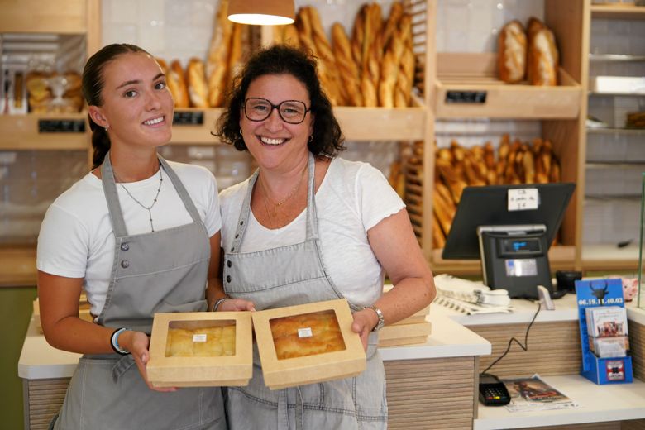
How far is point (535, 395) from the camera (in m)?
2.223
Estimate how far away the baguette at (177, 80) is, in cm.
347.7
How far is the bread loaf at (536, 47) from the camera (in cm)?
390.0
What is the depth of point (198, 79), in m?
3.506
